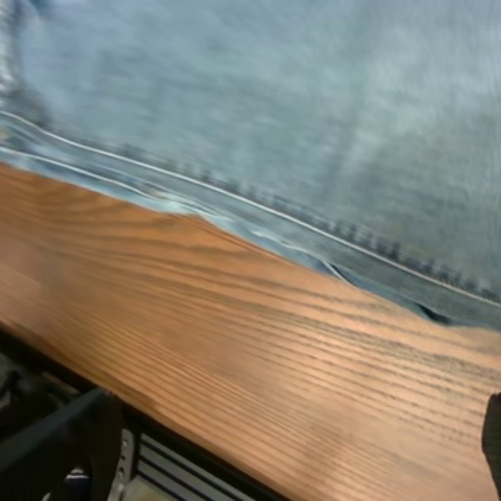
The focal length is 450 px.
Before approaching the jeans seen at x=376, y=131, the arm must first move 1.8 inches to the right and 0.8 inches up.
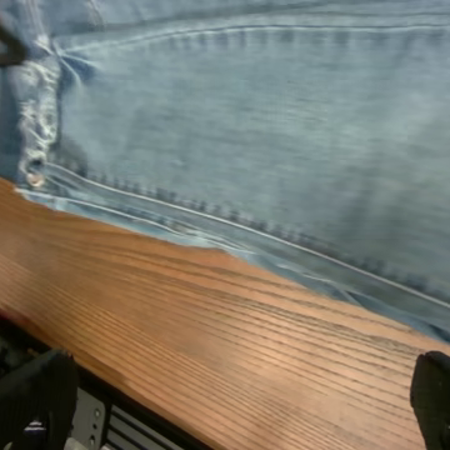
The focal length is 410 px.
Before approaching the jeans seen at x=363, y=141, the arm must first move 3.3 inches to the right and 0.1 inches up.
